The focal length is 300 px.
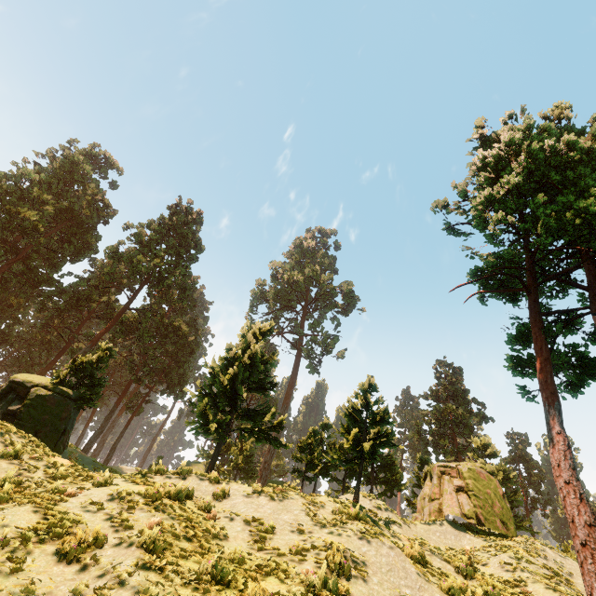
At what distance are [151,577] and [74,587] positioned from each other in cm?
130

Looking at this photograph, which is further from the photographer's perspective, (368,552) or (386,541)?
(386,541)

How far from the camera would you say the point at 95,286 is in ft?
128

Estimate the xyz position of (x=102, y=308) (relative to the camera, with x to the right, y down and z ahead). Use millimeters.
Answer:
(-28847, 1583, 44062)

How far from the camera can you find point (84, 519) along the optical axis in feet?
24.3

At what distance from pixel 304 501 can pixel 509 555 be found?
979 centimetres

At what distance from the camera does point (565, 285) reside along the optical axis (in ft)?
51.7

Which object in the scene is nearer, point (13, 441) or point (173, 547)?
point (173, 547)

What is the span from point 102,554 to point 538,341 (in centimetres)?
1516

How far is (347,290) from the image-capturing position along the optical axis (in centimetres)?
5488

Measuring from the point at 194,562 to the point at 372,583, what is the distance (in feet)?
14.9

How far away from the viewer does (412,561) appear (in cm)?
972

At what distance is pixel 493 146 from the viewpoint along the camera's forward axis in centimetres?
1814

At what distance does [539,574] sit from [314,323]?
42.3 metres

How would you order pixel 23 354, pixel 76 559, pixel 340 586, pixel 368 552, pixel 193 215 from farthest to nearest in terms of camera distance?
pixel 23 354
pixel 193 215
pixel 368 552
pixel 340 586
pixel 76 559

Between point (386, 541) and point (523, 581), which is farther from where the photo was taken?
point (523, 581)

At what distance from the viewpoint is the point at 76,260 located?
38.5 metres

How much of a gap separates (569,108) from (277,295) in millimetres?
47316

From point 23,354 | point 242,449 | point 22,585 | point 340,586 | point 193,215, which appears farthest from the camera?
point 23,354

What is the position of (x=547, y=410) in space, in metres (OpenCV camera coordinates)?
(8.43, 3.80, 10.09)

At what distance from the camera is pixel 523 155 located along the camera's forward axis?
14289 millimetres

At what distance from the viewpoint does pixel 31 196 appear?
3394 centimetres

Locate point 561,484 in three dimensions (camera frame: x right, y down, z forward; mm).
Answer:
(7628, 5414, 8641)
